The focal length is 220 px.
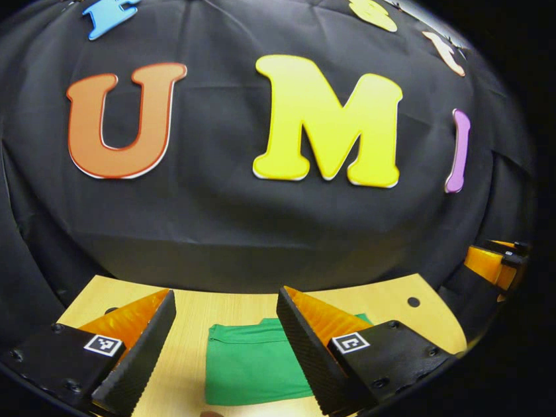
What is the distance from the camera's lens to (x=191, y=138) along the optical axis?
0.355 meters

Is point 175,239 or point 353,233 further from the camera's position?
point 353,233

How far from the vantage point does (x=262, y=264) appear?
475mm

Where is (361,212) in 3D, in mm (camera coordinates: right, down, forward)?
(201, 9, 478)

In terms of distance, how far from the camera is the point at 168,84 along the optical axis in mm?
308

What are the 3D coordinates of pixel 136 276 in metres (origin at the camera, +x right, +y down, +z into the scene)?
(-0.363, 0.210, 0.439)

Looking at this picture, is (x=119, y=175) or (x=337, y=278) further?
(x=337, y=278)

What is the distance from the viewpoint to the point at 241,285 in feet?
1.635

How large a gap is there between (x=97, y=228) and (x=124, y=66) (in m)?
0.442

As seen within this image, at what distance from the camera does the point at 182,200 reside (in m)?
0.390

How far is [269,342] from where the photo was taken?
0.374 meters

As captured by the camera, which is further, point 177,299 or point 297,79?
point 177,299

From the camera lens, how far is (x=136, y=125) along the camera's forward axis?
32.0 cm

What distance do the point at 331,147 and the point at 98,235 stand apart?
1.888 feet

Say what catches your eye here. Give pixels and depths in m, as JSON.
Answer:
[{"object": "wooden table", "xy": [191, 335], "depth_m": 0.357}, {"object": "green shirt", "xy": [251, 365], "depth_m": 0.308}]

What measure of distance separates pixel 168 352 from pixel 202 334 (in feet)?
0.303

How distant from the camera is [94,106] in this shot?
0.903 feet

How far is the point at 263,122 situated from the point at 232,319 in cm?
49.5
